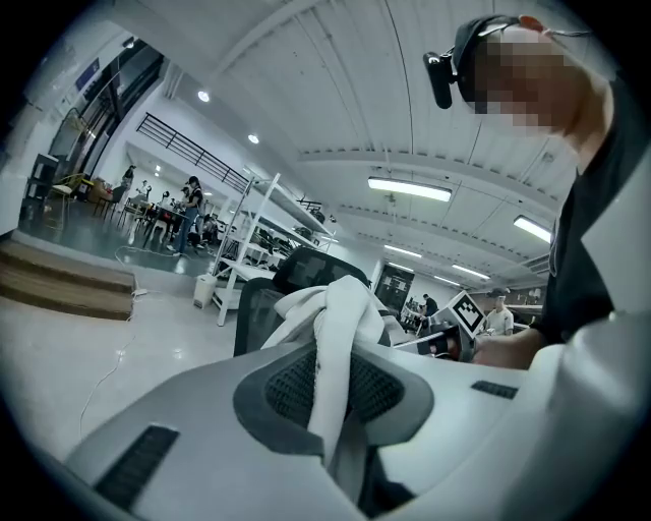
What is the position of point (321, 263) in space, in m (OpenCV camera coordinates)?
(-0.019, -0.002, 0.545)

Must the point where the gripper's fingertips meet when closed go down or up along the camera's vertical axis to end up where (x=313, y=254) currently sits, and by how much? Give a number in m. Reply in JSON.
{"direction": "up", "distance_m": 0.084}

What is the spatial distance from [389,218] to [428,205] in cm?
116.4

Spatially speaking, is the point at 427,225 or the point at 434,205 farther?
the point at 427,225

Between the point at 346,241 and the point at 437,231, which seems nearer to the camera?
the point at 437,231

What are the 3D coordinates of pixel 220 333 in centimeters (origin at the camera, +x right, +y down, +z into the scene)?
(-114.2, 74.5, 136.8)

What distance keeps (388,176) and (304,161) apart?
59.06 inches

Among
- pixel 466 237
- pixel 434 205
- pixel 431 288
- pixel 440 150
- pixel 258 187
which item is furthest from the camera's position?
pixel 431 288

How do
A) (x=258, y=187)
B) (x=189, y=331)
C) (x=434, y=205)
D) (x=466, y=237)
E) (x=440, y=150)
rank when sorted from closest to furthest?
(x=189, y=331) < (x=440, y=150) < (x=258, y=187) < (x=434, y=205) < (x=466, y=237)

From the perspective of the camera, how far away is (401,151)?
5.631ft

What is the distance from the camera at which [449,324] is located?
0.751 feet

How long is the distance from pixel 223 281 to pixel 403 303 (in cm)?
534.9

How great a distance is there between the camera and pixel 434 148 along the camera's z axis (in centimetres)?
140.8

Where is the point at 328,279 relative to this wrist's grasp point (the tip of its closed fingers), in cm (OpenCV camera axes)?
(-0.5, 0.3, 43.4)

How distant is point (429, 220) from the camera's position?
9.981ft

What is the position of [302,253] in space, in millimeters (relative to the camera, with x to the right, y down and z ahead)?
(-84, -33, 515)

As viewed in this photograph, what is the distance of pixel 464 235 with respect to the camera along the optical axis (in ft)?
9.34

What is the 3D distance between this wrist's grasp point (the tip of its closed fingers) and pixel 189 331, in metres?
1.81

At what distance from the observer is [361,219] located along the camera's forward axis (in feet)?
14.27

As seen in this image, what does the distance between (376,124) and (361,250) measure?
377.8 cm

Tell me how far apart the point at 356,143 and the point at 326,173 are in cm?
115.0

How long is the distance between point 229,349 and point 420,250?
5.31 m

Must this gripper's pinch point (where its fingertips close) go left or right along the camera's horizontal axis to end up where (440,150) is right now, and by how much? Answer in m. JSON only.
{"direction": "right", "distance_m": 1.398}

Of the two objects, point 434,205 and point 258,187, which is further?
point 434,205

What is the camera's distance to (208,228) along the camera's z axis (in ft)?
16.30

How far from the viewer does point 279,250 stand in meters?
2.40

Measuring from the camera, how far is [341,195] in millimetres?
3712
